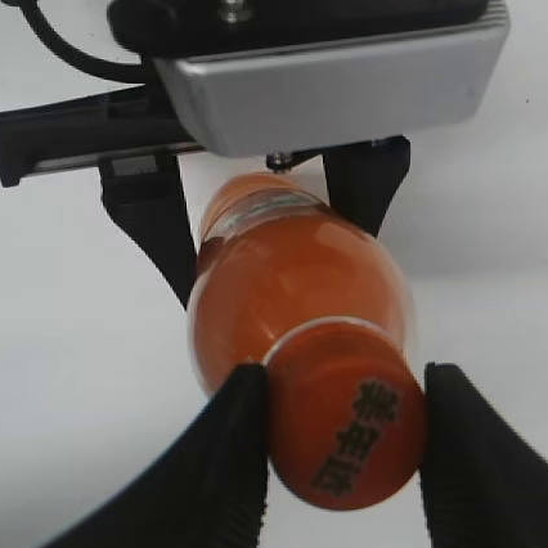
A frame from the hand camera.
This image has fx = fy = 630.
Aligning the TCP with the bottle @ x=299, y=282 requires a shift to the left.
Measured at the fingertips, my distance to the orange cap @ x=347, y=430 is 1.6 centimetres.
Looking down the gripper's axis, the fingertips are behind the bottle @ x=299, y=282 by 2.8 centimetres.
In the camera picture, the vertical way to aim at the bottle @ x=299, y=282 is up.
